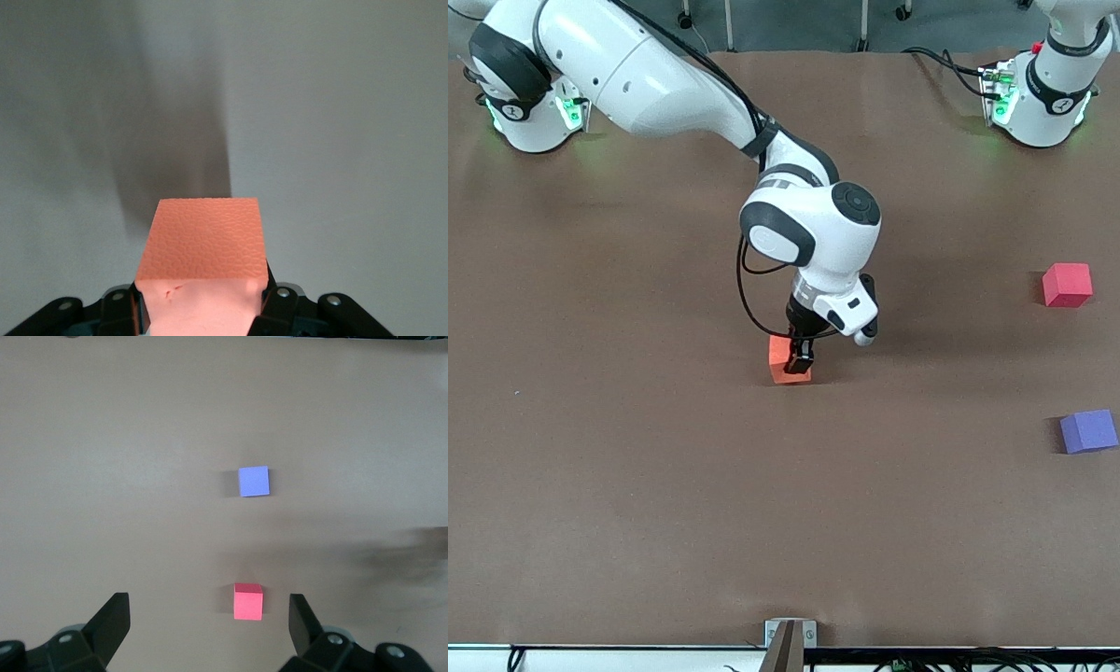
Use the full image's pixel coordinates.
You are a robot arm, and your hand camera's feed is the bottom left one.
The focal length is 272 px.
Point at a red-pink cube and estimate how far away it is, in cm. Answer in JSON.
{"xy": [248, 601], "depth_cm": 59.8}
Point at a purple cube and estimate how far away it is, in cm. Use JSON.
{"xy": [253, 481], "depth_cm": 57.8}
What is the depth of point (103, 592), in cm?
65.4
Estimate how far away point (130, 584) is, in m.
0.653
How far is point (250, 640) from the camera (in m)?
0.665
